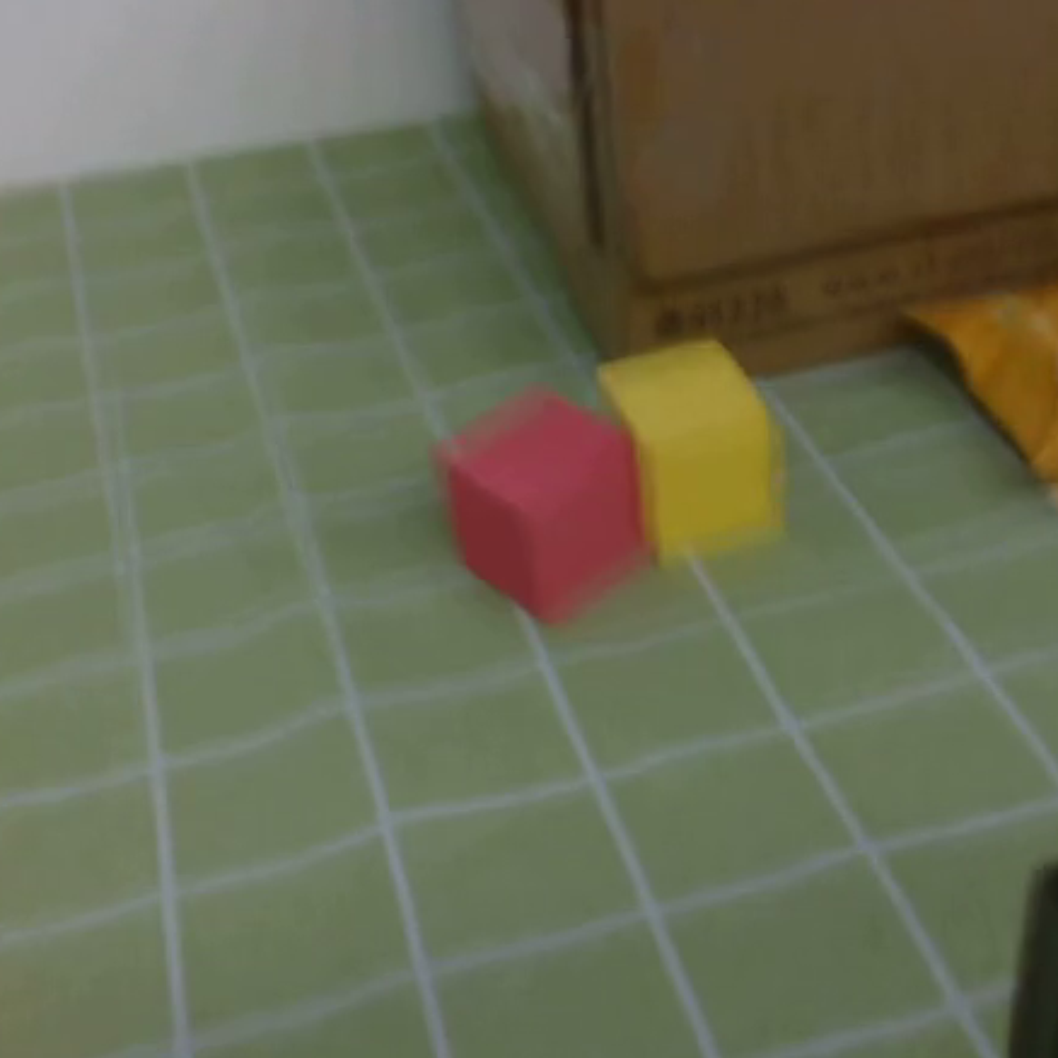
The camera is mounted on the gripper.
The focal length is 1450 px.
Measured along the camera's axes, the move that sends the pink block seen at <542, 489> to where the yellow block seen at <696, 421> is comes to 4.0cm to the right, 1.9cm up and 1.6cm forward.
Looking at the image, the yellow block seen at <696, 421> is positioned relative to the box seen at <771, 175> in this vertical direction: down.
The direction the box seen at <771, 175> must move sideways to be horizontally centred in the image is left.
